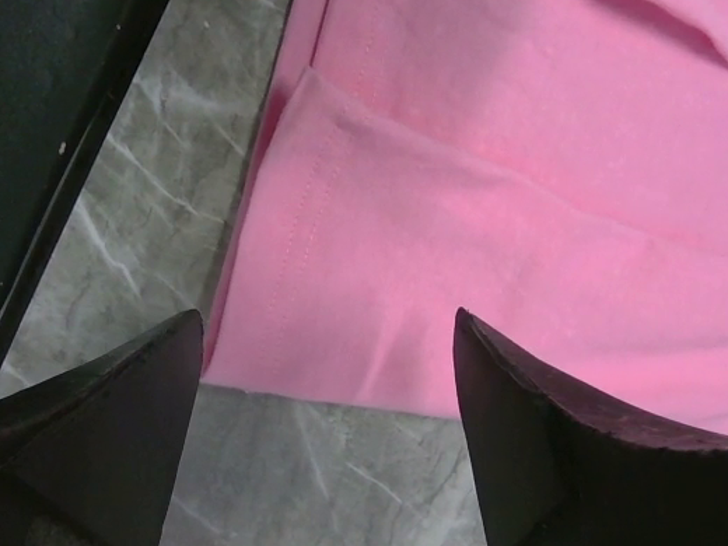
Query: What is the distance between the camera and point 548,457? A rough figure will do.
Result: ~3 in
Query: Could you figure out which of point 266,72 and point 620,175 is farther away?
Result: Point 620,175
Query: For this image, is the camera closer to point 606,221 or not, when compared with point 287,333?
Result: No
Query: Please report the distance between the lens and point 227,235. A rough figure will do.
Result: ~7 in
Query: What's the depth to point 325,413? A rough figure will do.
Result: ~8 in
